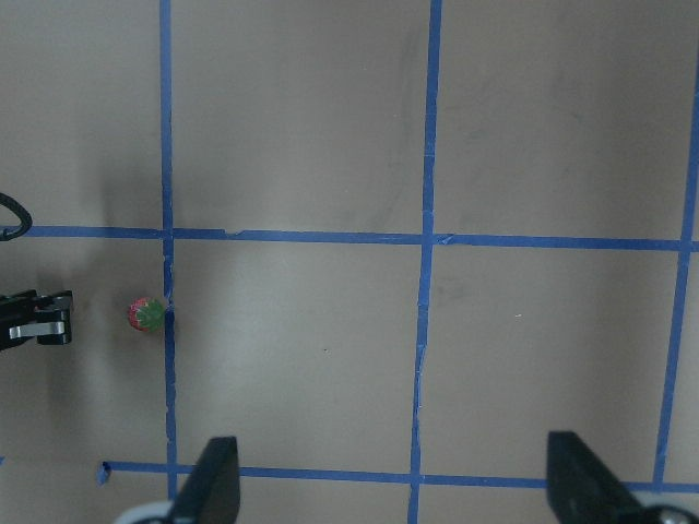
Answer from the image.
Could you tell me how far apart the surface at (561,406) and the surface at (354,360) really are? Answer in mm. Answer in JSON.
=> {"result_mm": 203}
Range to the surface at (344,433)? Answer in mm. Answer in JSON.
=> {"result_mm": 495}
the depth at the surface at (122,310)? Answer in mm. Answer in JSON.
=> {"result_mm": 488}
